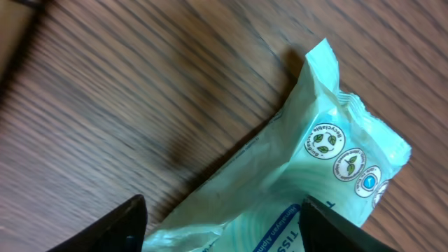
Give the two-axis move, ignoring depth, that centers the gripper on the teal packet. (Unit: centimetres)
right 4 cm; up 2 cm

